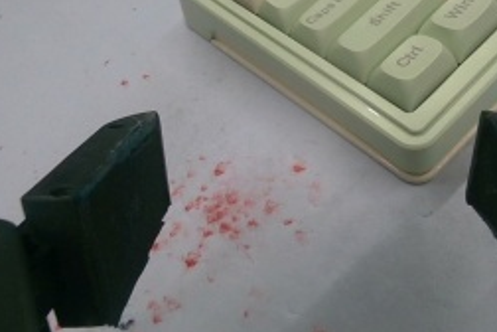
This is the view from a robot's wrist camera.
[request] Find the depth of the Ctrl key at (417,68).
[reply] The depth is 13 centimeters.
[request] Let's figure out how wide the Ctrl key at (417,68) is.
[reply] 2 centimeters wide.
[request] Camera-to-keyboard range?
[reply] That's 14 centimeters.
